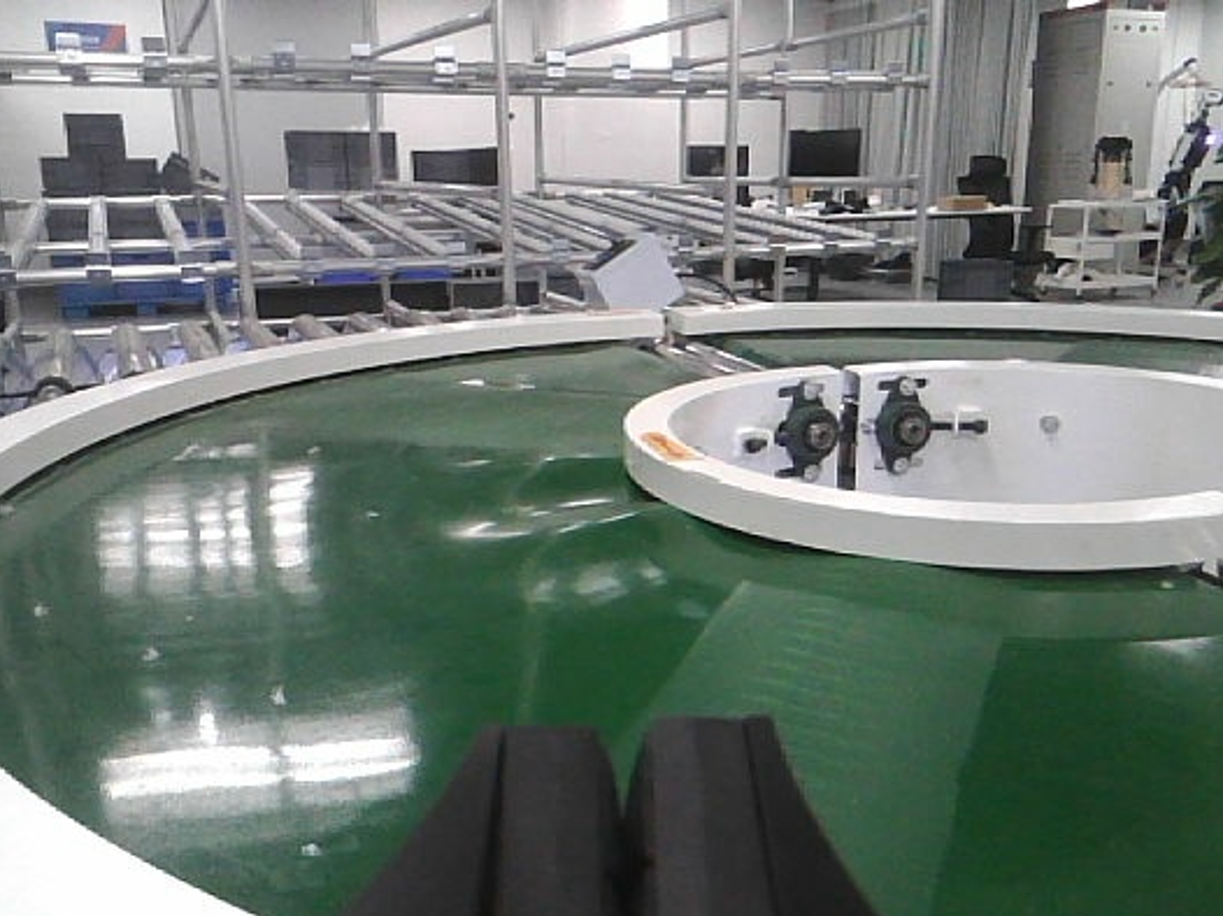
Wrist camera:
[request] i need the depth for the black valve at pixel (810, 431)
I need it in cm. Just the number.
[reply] 116.2
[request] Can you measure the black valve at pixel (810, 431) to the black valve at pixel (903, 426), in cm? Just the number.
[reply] 10.9
